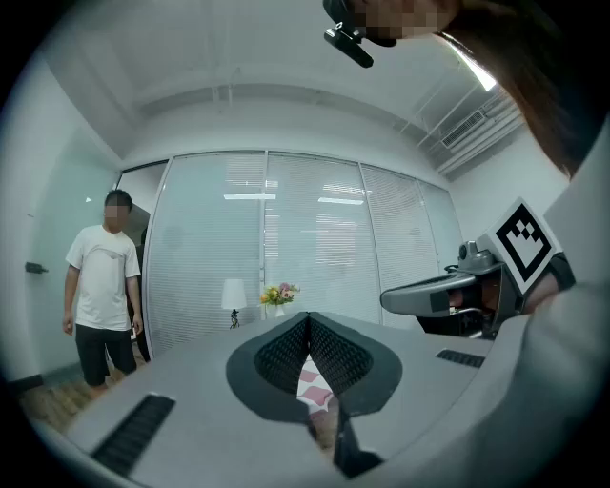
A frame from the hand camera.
In camera coordinates, the spot at pixel column 356, row 169 has a depth of 1.6 meters.
Relative to the camera, the spot at pixel column 426, row 148 sits at a depth of 2.3 meters.
Depth comparison of the spot at pixel column 214, row 182 and the spot at pixel column 283, row 137: the farther is the spot at pixel column 283, row 137.
Along the camera's viewing axis, the spot at pixel column 322, row 219 is 1.3 meters out.
Looking through the camera, the spot at pixel column 189, row 206 is about 1.1 meters away.
